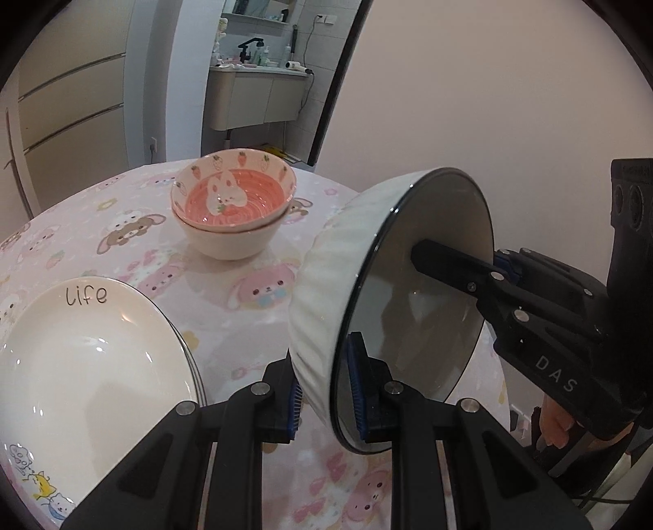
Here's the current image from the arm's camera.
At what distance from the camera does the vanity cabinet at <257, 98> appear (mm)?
1280 millimetres
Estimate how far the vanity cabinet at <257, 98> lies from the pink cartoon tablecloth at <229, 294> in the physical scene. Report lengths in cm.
160.5 centimetres
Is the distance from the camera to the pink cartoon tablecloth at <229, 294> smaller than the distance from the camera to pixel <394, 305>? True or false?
False
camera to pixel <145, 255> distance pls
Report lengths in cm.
22.2 centimetres
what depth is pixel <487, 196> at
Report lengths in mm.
390 millimetres
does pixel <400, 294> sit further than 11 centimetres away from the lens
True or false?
True
